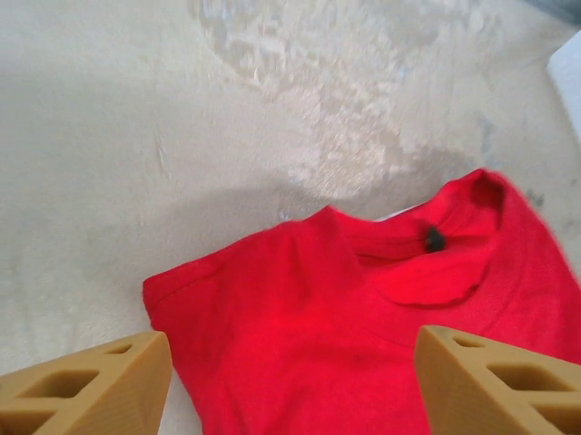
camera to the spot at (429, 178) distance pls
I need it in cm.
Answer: I'd estimate 27.9 cm.
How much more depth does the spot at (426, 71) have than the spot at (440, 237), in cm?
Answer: Roughly 10.6 cm farther from the camera.
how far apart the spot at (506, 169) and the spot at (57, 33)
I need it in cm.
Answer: Around 36.8 cm, point to point.
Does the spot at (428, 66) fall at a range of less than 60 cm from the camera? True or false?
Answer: true
